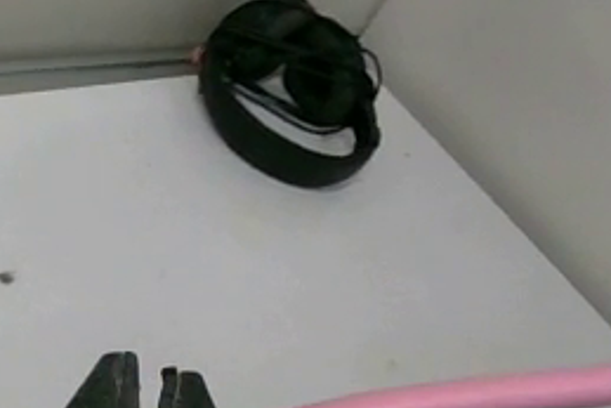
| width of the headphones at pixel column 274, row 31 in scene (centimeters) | 16.4 |
